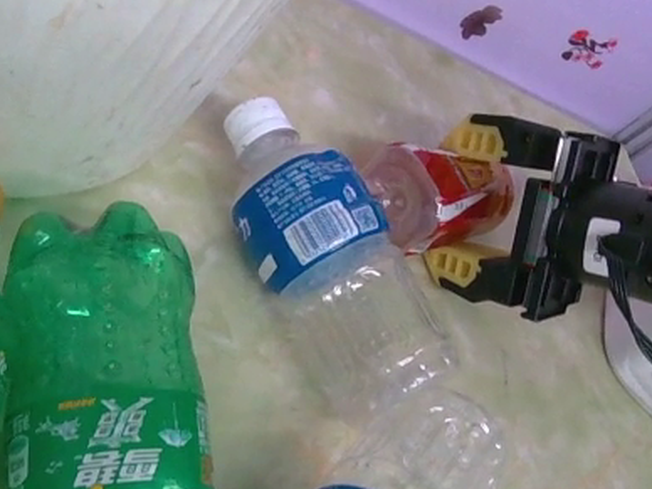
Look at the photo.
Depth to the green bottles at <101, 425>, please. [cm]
That's 18.9 cm.
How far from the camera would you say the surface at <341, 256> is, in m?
Depth: 0.287 m.
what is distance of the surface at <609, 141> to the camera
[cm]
35.3 cm or so.
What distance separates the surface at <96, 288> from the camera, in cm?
It's 21.4 cm away.
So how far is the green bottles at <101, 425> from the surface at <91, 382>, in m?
Best guess: 0.014 m.
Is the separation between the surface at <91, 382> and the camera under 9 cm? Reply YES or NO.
NO.
